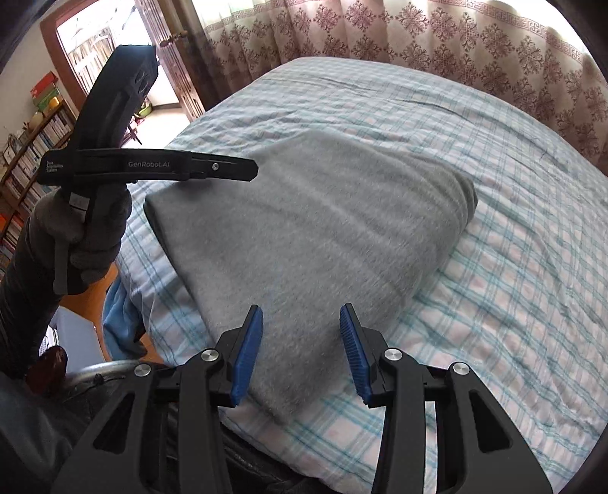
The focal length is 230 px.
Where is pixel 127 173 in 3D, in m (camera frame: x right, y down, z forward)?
(-0.106, -0.048, 0.108)

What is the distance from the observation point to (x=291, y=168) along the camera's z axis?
0.238 metres

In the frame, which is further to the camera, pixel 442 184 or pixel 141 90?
pixel 442 184

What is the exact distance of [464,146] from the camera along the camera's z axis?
11.43 inches

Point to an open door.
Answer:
(167, 65)

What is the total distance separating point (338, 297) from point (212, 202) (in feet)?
0.470

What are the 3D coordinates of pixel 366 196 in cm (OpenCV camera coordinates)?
(5.7, -4.9, 19.8)

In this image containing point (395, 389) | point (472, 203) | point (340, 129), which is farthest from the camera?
point (340, 129)

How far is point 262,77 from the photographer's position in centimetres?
57.8

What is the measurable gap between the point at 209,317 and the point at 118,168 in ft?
0.377

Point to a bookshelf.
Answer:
(23,167)

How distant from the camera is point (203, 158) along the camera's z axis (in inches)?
5.77

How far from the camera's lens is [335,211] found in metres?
0.191

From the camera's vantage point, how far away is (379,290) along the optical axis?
149 millimetres

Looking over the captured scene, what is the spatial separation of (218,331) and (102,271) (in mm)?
119

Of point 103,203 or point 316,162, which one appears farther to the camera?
point 316,162

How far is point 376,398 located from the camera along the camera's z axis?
0.203ft

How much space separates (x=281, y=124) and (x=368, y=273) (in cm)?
36.2

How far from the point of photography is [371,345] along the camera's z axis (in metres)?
0.086
